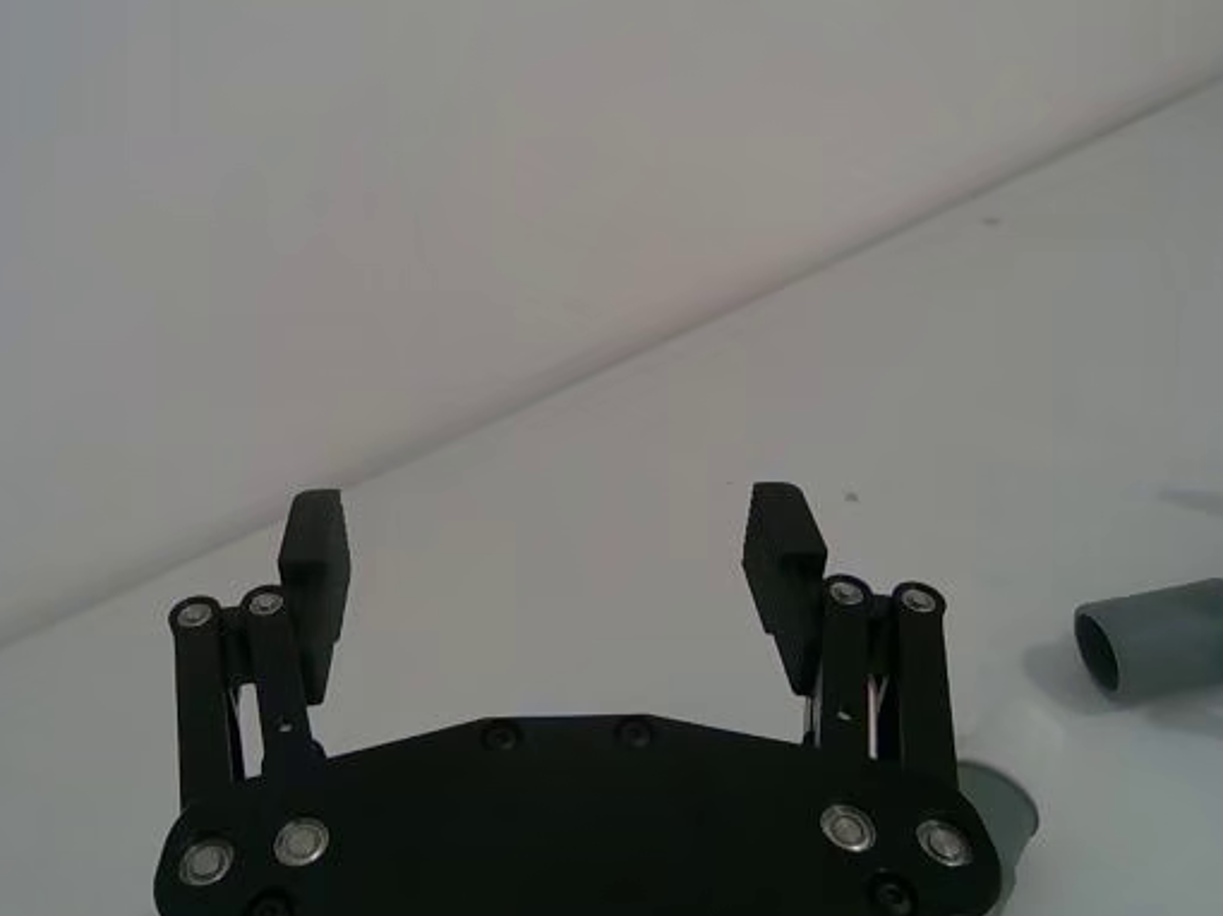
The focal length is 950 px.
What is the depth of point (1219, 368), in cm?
39.9
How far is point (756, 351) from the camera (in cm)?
43.6
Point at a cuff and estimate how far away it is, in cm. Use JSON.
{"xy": [1164, 643], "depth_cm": 24.9}
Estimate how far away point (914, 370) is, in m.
0.414
